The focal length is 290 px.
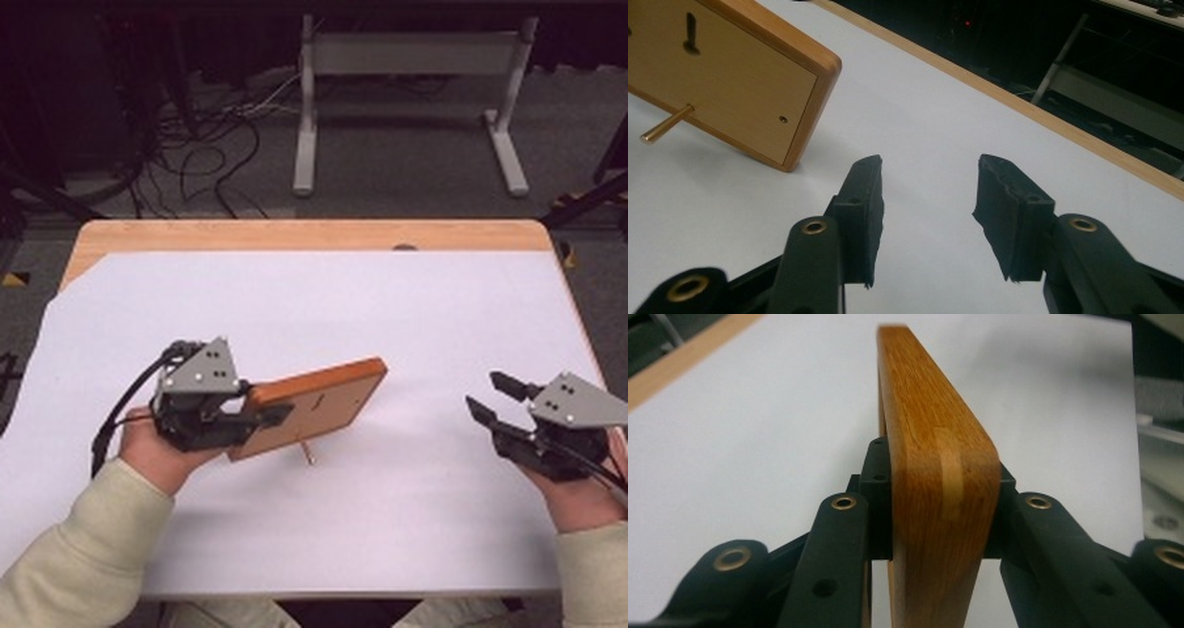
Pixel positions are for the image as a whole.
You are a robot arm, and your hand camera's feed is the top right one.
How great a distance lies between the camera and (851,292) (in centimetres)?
18.7

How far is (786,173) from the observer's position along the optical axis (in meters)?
0.25

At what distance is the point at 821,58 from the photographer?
0.18 m

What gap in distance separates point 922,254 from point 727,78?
0.19 m

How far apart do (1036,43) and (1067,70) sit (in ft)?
1.20

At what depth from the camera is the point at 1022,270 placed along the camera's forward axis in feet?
0.25

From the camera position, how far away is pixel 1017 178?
8.3 centimetres

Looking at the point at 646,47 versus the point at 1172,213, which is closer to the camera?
the point at 646,47

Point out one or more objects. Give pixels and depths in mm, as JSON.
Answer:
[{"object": "brass peg", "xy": [664, 128], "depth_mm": 189}]

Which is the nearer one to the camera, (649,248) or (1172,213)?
(649,248)

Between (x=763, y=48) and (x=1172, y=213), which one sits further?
(x=1172, y=213)

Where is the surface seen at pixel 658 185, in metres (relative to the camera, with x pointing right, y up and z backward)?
(-0.187, -0.022, -0.214)

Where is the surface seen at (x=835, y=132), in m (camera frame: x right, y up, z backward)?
(-0.073, 0.025, -0.301)

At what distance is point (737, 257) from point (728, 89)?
115mm

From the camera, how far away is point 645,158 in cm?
22.8

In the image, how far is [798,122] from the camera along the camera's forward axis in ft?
0.68

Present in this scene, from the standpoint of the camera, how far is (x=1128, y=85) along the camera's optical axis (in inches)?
58.54

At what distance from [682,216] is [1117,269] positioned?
247 millimetres
